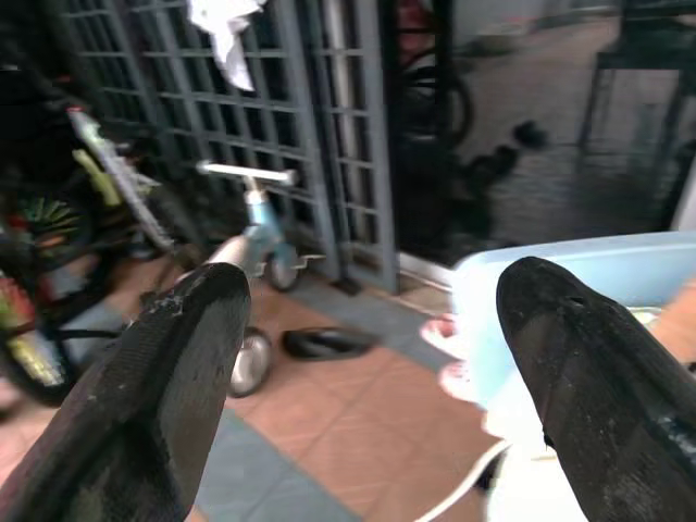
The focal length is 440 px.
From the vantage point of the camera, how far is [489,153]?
3.200ft

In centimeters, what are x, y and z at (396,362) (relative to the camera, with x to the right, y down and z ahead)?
(10.5, 25.5, 103.9)

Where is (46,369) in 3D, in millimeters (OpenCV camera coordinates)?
(-758, 281, 1059)

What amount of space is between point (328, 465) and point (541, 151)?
78.7 cm

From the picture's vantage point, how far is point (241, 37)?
3.437 ft

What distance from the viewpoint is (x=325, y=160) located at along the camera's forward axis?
109.1 cm

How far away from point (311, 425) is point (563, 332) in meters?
0.948

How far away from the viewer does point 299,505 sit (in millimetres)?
826

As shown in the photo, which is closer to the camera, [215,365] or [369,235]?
[215,365]

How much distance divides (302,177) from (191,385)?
115.2 cm

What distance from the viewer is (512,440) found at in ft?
0.921

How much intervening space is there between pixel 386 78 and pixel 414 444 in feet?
2.494

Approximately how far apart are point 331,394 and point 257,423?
177 millimetres

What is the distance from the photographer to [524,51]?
2.793 ft

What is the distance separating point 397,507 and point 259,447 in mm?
315

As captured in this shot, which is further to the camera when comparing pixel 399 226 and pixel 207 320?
pixel 399 226

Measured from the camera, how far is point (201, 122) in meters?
1.355

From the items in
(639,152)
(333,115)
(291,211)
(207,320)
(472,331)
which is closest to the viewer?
(207,320)

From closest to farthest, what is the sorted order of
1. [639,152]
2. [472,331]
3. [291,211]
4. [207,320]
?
1. [207,320]
2. [472,331]
3. [639,152]
4. [291,211]

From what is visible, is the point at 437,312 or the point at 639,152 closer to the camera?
the point at 639,152

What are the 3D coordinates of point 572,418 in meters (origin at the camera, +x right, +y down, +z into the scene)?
(0.038, 0.028, 0.074)

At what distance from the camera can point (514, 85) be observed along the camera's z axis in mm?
886

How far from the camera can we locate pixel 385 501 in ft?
2.658
